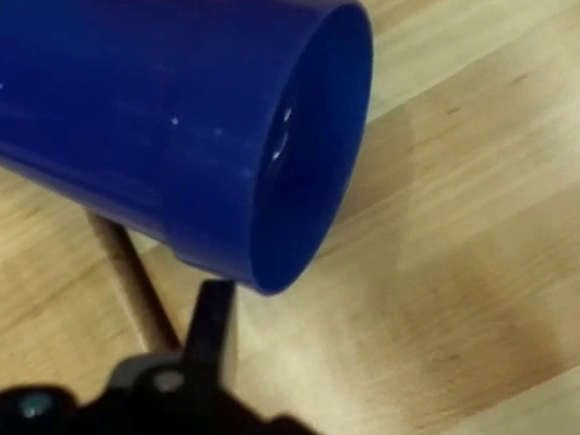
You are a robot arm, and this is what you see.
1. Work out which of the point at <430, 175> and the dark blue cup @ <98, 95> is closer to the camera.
The dark blue cup @ <98, 95>
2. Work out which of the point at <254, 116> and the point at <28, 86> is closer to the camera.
The point at <254, 116>
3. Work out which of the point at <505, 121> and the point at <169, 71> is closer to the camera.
The point at <169, 71>
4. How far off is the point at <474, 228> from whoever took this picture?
24.8 cm
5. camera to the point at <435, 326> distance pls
24.8 cm
